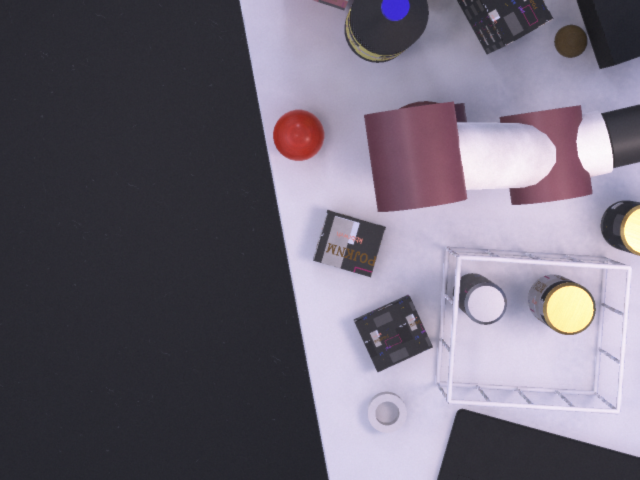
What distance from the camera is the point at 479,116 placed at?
74.48 inches

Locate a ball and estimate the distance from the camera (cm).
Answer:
[298,135], 182.1 cm

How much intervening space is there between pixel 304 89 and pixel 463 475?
55.3cm

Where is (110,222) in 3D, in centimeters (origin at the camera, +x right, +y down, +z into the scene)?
(-40.0, -3.3, 274.0)

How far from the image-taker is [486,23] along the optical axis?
176.4 cm

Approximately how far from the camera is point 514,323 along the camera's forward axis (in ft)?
6.270

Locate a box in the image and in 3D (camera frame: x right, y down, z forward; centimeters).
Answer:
[393, 333], at (9.6, 12.2, 188.0)

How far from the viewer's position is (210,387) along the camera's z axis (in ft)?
9.073

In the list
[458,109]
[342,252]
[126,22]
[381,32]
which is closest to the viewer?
[381,32]

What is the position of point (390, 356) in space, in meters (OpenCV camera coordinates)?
(0.092, 0.153, 1.882)

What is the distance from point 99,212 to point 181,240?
0.540 ft

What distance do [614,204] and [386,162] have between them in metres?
0.506

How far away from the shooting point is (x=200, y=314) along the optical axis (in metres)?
2.756

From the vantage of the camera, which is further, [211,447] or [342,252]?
[211,447]

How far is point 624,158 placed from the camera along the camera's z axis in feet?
5.460

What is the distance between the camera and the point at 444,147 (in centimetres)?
149.0

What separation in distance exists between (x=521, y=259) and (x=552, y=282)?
0.084 metres

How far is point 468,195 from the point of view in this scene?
189.8 centimetres

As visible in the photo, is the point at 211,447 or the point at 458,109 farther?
the point at 211,447
